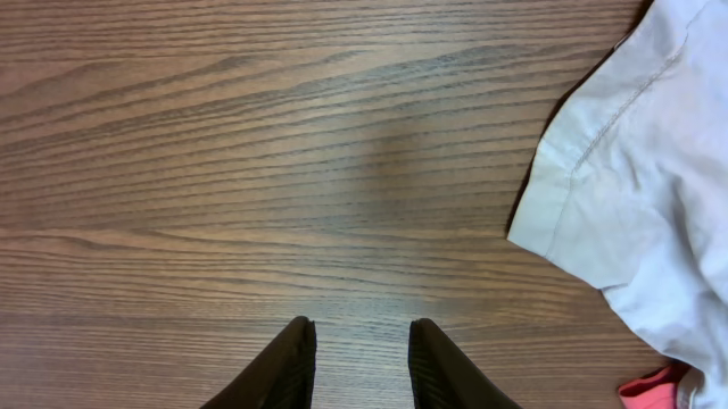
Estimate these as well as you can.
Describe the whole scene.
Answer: A brown surface with a wavy wood grain fills most of the view and is largely bare. A pale, wrinkled piece of fabric with a visible seam lies along the right side, with a bit of something red at the bottom right. Two dark gripper fingers reach in from the bottom edge.
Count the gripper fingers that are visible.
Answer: Two gripper fingers are visible.
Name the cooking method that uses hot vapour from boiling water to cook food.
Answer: Steaming
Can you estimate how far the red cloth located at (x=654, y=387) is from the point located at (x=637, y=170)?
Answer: 16.6 cm
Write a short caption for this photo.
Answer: A pale, crumpled cloth lies on a brown wood-grain surface in front of a dark gripper.
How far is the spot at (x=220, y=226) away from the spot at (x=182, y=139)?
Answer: 6.7 cm
